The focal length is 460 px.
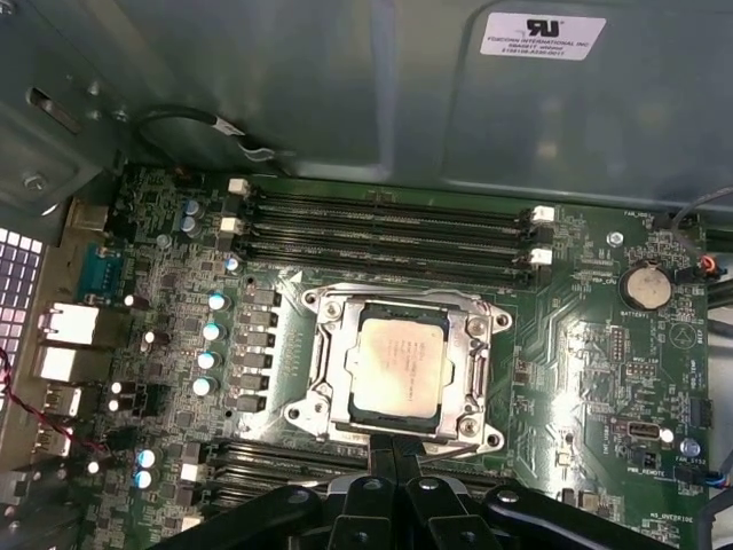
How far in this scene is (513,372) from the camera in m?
0.217

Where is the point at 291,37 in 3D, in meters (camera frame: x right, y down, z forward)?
(-0.023, -0.077, 0.142)

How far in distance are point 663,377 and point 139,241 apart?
0.273 metres

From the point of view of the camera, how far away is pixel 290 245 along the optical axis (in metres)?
0.234

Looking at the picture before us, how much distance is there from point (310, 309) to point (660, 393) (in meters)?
0.171

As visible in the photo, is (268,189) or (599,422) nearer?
(599,422)

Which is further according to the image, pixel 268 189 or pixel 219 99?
pixel 268 189

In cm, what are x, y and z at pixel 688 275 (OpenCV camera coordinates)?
(15.6, -0.3, 21.6)

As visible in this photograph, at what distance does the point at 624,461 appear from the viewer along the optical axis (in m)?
0.207

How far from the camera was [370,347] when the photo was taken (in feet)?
0.709

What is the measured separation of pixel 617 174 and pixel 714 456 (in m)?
0.145

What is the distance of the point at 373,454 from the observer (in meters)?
0.141

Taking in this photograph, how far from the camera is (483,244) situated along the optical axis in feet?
0.749

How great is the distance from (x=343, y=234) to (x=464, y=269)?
6.4cm

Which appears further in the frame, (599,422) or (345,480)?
(599,422)

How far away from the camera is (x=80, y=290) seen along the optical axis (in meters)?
0.226

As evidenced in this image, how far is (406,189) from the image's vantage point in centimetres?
23.7

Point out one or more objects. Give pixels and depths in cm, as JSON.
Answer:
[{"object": "green motherboard", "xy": [573, 355], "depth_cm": 21.7}, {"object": "processor socket", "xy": [402, 368], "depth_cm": 21.3}]
